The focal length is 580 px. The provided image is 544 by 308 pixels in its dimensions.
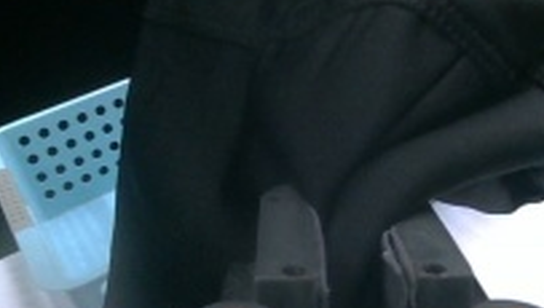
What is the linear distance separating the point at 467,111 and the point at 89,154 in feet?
1.31

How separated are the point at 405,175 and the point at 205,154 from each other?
0.06 meters

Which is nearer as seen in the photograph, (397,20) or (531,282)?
(397,20)

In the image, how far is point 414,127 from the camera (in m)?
0.10

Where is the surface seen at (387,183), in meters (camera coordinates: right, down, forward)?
(0.019, 0.005, 0.097)

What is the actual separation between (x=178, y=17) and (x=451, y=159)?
96 mm

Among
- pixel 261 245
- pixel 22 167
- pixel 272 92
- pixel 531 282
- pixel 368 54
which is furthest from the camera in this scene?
pixel 22 167

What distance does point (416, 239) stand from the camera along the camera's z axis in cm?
8.7

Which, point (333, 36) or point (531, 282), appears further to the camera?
point (531, 282)

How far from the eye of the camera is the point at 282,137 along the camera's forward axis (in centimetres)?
12.2

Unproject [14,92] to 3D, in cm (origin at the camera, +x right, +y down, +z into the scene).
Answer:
(-46.0, -10.9, 106.4)

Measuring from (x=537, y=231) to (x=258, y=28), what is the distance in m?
0.28

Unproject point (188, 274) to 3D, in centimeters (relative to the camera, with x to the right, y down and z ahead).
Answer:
(-2.0, 3.0, 14.3)

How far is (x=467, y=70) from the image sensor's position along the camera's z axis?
0.10 metres

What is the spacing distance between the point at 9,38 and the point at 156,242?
98.5cm

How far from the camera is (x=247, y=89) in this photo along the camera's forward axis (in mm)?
140

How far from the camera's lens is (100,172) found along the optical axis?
47.1cm

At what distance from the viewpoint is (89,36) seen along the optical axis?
107.3cm

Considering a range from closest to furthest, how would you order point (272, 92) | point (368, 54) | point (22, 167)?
point (368, 54) → point (272, 92) → point (22, 167)

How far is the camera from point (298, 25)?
132mm

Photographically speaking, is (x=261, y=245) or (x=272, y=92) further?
(x=272, y=92)

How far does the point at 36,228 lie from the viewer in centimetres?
30.6
